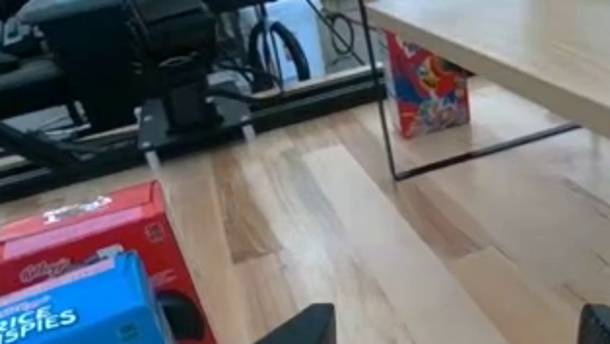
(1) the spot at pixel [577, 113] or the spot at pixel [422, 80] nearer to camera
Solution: The spot at pixel [577, 113], it seems.
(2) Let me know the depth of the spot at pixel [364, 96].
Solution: It's about 80.2cm away.
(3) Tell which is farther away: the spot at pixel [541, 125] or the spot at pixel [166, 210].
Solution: That's the spot at pixel [541, 125].
